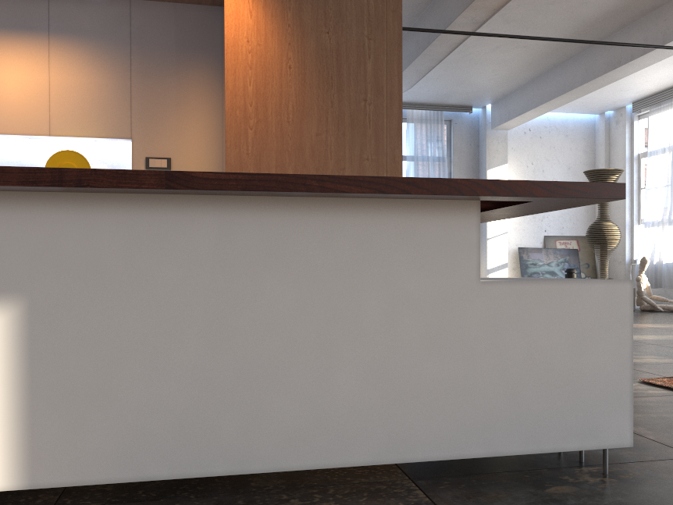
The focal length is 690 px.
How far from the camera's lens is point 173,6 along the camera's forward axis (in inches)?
181

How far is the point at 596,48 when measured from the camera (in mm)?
10043

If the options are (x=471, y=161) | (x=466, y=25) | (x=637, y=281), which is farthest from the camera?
(x=471, y=161)

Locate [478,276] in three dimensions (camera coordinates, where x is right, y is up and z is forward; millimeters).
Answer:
(444, -75, 2135)

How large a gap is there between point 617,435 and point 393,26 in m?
2.93

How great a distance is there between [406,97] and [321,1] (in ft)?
30.4

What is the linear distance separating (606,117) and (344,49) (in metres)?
11.8

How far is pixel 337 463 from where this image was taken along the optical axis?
2.04m

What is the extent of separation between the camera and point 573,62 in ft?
35.1

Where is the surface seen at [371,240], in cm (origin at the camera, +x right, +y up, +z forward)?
(10, 3, 207)

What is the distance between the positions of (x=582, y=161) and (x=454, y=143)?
2.91 metres

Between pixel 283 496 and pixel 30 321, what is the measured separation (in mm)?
897

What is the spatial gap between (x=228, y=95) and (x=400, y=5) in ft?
3.96

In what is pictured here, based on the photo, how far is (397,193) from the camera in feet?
6.45

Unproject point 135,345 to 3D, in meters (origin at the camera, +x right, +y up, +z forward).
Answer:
(-0.56, -0.26, 1.94)

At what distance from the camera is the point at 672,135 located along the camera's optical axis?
494 inches

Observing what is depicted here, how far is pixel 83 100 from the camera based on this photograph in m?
4.48

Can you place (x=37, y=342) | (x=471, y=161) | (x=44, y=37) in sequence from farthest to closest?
(x=471, y=161)
(x=44, y=37)
(x=37, y=342)

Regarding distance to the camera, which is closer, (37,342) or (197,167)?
(37,342)

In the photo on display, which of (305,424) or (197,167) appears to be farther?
(197,167)

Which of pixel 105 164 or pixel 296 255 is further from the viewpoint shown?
pixel 105 164

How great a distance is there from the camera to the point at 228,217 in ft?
6.55

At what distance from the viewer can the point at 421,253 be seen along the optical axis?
6.89 feet
